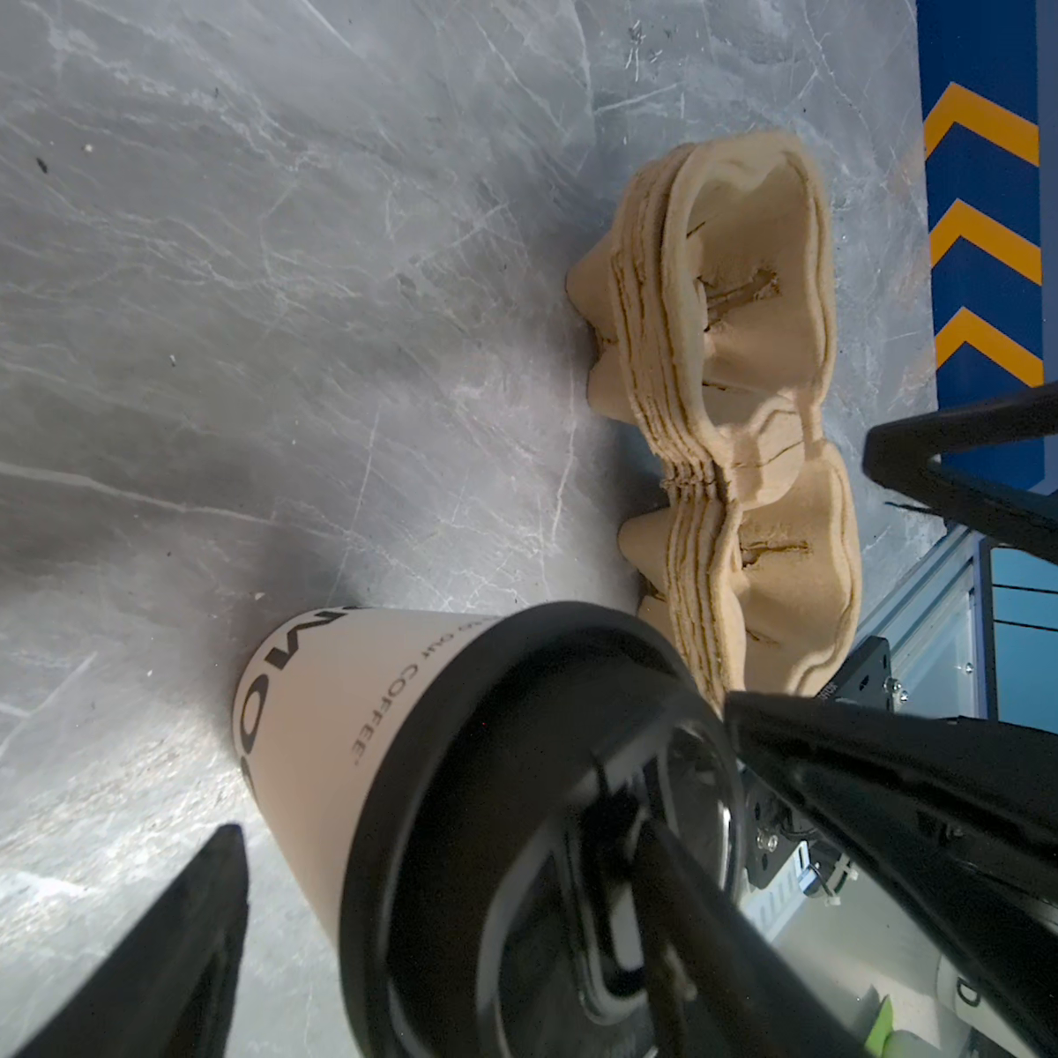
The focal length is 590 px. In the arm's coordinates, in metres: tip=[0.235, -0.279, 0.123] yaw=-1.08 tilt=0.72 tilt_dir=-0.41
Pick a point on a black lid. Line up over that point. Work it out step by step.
Black lid: at (495, 824)
Going straight down, the gripper lands at: (444, 855)
Error right in the picture ≈ 0.002 m
Error up in the picture ≈ 0.009 m
Picture right, in the arm's axes = (cos(yaw), sin(yaw)) = (cos(-1.08), sin(-1.08)) = (0.471, -0.882)
Picture up, in the arm's axes = (-sin(yaw), cos(yaw)) = (0.882, 0.471)
Move = error right × picture right + error up × picture up = 0.002 × (0.471, -0.882) + 0.009 × (0.882, 0.471) = (0.009, 0.002) m
Goal = tip + move = (0.235, -0.279) + (0.009, 0.002) = (0.244, -0.277) m
Distance to move = √(0.009² + 0.002²) = 0.009 m
Lined up before the move (within 0.02 m)? 0.009 < 0.02, so yes
